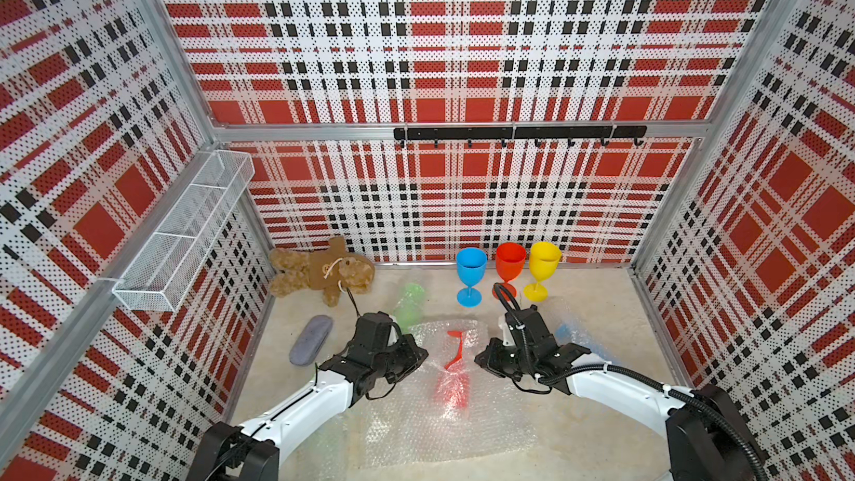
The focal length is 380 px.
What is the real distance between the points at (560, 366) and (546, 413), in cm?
35.4
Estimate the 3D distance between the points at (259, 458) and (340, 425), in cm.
42.6
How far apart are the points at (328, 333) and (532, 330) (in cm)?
60.5
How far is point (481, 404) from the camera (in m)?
0.911
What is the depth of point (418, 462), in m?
0.814
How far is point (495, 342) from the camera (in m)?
0.786
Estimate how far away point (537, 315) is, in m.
0.690
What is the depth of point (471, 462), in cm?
84.2
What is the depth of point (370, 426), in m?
0.851
